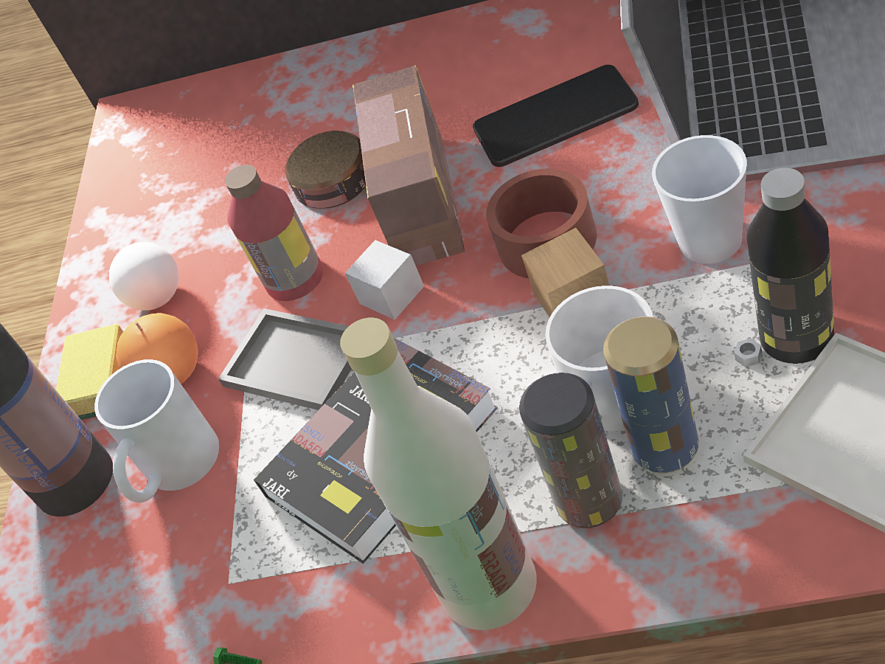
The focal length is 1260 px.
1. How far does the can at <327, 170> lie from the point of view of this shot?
126.1 centimetres
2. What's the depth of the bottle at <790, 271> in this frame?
92.4 centimetres
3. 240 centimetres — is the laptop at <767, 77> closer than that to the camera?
Yes
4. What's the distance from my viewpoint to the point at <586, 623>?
91.4 centimetres
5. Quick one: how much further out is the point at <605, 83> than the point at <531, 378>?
20.4 centimetres
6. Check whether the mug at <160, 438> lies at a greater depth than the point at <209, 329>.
No
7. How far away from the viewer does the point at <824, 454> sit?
94.5 centimetres
